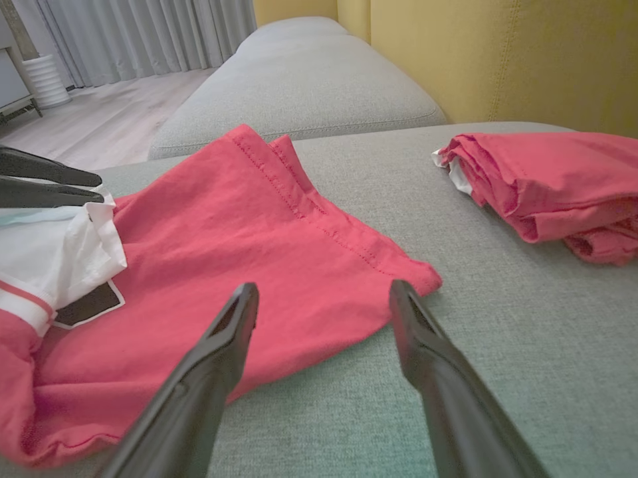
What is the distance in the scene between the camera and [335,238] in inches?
8.40

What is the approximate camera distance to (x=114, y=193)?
0.31 metres

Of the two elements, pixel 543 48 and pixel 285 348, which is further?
pixel 543 48

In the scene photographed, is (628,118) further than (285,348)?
Yes

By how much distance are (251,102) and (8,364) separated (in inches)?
22.71

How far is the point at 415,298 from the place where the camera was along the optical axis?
96 mm

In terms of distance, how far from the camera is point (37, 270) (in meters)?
0.17

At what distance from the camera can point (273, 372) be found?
0.14m

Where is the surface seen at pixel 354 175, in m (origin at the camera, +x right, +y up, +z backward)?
(0.032, 0.056, -0.296)

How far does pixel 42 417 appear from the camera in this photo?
0.14 m

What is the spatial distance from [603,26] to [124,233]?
62.7 centimetres

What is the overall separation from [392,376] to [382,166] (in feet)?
0.68

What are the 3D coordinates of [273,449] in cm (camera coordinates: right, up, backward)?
(-1.9, -8.7, -12.8)

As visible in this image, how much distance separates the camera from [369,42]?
1.43 meters

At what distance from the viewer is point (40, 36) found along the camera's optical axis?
114.48 inches

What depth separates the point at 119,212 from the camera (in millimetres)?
221

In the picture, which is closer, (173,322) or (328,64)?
(173,322)

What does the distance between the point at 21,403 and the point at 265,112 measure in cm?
54.8

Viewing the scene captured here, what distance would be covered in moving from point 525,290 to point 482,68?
46.8cm

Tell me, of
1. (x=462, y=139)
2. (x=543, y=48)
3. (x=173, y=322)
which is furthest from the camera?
(x=543, y=48)

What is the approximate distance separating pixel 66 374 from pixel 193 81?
123.83 inches

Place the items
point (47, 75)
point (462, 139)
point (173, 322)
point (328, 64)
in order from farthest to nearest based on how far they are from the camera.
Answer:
1. point (47, 75)
2. point (328, 64)
3. point (462, 139)
4. point (173, 322)

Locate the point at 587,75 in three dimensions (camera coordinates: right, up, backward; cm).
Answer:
(38.9, 23.8, -47.9)
